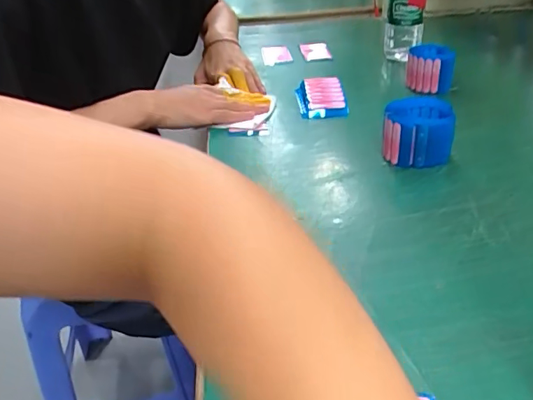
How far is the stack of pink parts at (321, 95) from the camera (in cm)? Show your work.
Endpoints: (296, 97), (345, 97)
Actual size ~ 7.3 cm
Apparent size = 345 - 296 = 49 px
Focal length ~ 490 px
Depth = focal length * actual size / apparent size = 490 * 7.3 / 49 = 73.0 cm
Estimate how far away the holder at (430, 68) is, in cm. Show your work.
Endpoints: (430, 43), (431, 94)
Actual size ~ 8.0 cm
Apparent size = sqrt((431 - 430)**2 + (94 - 43)**2) = 51 px
Depth = focal length * actual size / apparent size = 490 * 8.0 / 51 = 76.9 cm
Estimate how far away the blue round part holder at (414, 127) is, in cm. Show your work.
Endpoints: (383, 131), (454, 131)
Actual size ~ 8.4 cm
Apparent size = 454 - 383 = 71 px
Depth = focal length * actual size / apparent size = 490 * 8.4 / 71 = 58.0 cm
